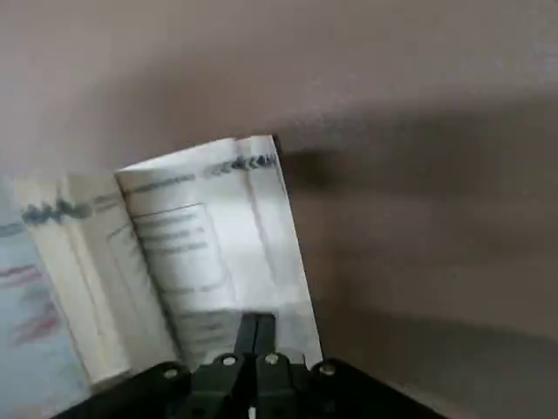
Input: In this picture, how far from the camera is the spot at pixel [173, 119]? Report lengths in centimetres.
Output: Its depth is about 17.9 centimetres.
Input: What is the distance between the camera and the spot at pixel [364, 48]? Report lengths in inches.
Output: That's 4.4 inches.
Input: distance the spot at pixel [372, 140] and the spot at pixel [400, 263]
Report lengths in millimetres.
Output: Estimated: 46 millimetres.
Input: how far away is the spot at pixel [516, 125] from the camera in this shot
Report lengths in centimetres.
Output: 9.3 centimetres.
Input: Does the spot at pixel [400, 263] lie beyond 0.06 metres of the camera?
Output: yep
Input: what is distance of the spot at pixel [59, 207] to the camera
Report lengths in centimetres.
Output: Estimated at 13.6 centimetres.
